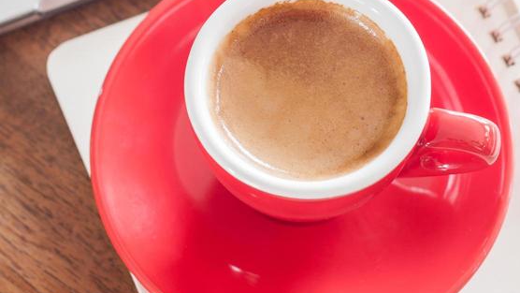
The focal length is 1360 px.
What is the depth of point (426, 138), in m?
0.350
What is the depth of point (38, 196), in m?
0.390
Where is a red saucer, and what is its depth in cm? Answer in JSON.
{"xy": [255, 247], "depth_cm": 36.9}
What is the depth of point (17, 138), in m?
0.397
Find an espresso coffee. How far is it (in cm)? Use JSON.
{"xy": [308, 89], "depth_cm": 36.5}
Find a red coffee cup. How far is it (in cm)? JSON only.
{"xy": [400, 155], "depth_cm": 34.2}
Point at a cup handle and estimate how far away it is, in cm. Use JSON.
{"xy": [453, 145], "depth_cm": 34.8}
